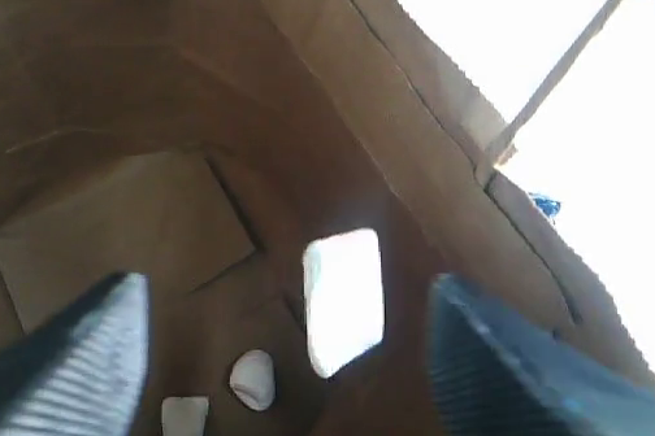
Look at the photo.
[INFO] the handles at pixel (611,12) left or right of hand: right
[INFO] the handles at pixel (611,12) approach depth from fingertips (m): 0.019
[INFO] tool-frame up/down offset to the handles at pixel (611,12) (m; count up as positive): 0.060
